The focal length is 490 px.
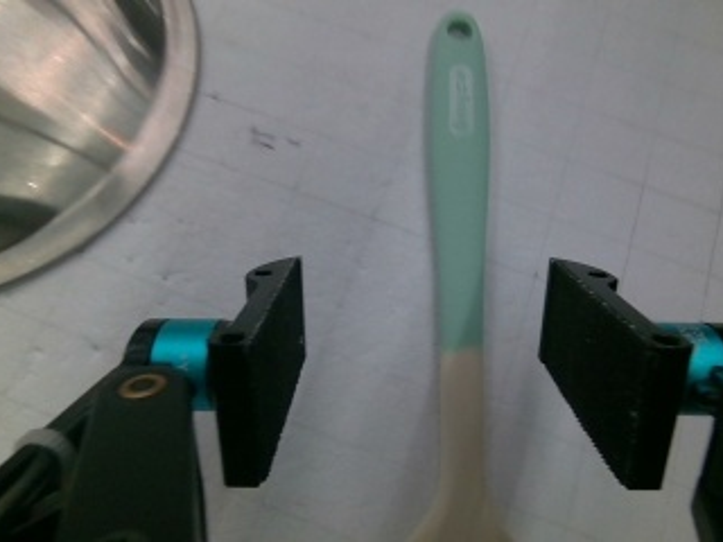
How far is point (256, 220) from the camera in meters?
0.139

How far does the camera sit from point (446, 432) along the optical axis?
0.405ft

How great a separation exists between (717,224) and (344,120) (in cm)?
11.5

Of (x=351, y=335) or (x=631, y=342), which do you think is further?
(x=351, y=335)

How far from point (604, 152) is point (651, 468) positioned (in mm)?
105

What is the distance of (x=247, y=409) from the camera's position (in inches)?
2.83

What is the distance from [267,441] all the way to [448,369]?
0.208ft

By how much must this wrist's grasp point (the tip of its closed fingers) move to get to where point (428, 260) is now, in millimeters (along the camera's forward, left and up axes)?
(24, -5, 10)

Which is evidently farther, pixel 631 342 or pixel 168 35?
pixel 168 35

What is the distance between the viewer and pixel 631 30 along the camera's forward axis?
160mm

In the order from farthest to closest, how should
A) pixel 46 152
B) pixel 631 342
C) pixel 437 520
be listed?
pixel 46 152 > pixel 437 520 > pixel 631 342

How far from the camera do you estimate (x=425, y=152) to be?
0.146 meters

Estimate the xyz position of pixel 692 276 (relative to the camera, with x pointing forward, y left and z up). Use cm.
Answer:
(13.6, -9.5, -0.2)

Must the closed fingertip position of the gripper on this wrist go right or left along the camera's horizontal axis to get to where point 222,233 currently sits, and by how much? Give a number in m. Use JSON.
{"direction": "left", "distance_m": 0.052}

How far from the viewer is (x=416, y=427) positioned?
125mm

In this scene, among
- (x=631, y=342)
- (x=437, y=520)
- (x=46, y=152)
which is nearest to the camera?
(x=631, y=342)

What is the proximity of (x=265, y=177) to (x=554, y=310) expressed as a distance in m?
0.088

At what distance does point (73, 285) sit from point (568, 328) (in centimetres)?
12.4

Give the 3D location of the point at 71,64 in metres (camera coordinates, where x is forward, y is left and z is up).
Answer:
(0.147, 0.086, 0.061)

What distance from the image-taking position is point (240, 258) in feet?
0.447

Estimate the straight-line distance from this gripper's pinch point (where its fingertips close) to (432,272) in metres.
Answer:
0.025

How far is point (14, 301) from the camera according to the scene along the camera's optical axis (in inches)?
5.21

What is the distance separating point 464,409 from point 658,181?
91 mm

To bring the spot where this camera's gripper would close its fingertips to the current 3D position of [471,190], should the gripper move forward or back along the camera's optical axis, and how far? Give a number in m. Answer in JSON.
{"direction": "forward", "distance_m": 0.028}

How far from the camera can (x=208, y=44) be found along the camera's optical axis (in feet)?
0.509

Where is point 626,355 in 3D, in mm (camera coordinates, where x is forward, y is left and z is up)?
(72, -40, -13)

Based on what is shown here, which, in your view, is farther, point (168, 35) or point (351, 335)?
point (168, 35)
